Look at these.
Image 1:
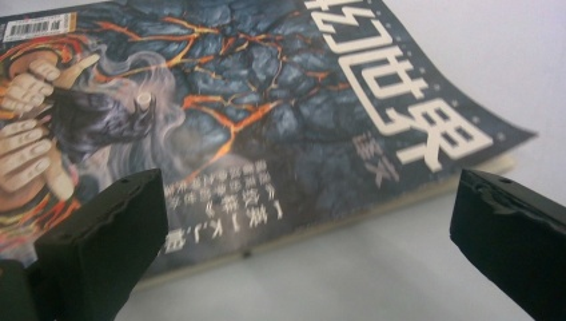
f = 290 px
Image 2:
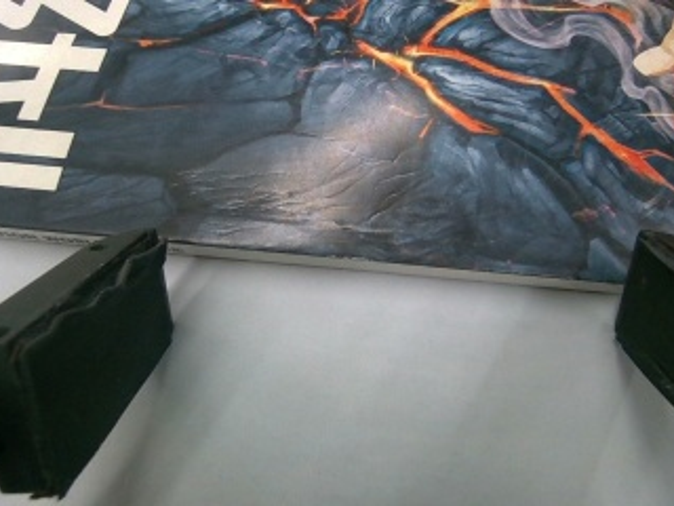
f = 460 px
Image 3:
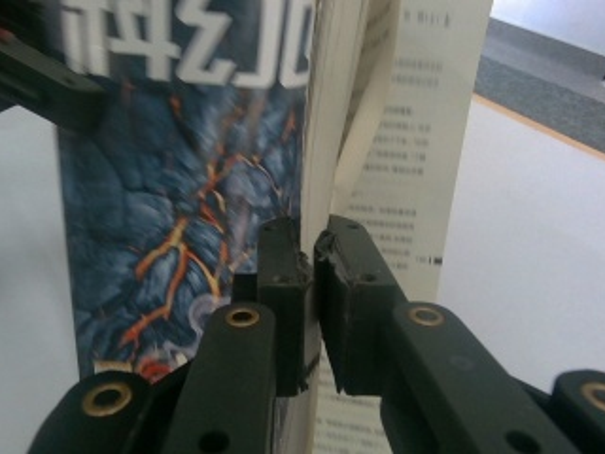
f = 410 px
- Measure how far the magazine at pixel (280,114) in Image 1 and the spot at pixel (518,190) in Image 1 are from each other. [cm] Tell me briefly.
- About 10.0 cm.
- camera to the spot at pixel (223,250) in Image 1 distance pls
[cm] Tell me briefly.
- Depth: 11.0 cm.
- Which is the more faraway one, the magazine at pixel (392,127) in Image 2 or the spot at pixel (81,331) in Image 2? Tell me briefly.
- The magazine at pixel (392,127) in Image 2 lies farther out.
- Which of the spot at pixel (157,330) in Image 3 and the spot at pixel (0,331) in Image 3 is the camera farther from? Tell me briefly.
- The spot at pixel (0,331) in Image 3, I'd say.
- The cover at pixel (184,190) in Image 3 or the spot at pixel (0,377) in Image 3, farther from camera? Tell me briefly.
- The spot at pixel (0,377) in Image 3 is further.
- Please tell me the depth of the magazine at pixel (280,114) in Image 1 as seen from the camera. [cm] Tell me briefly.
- Around 14.5 cm.
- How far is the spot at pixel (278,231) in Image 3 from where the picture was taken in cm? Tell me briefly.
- 10.9 cm.
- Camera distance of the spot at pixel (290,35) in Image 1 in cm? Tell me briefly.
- 17.5 cm or so.
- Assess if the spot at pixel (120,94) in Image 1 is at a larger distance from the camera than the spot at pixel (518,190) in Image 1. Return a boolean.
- True
